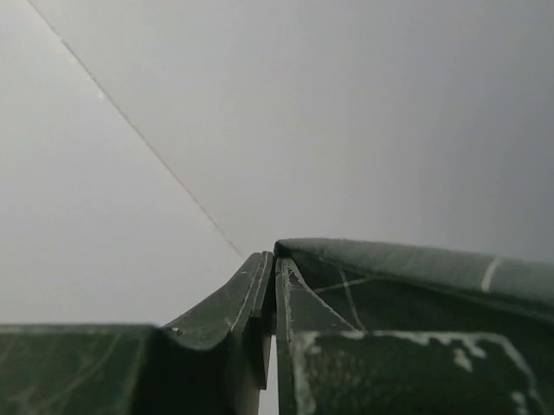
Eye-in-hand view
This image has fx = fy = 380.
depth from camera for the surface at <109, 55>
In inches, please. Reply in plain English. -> The estimated depth of the surface at <109, 55> from the camera is 16.7 in.
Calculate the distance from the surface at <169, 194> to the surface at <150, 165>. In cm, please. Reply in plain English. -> The estimated distance from the surface at <150, 165> to the surface at <169, 194> is 4.2 cm.
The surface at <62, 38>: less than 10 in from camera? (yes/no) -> No
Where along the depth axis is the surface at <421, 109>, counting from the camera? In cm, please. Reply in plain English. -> The camera is separated from the surface at <421, 109> by 23.4 cm.
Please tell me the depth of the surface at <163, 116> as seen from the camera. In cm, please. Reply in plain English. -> In camera coordinates, the surface at <163, 116> has a depth of 41.8 cm.
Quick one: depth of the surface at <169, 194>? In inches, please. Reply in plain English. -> The surface at <169, 194> is at a depth of 18.0 in.
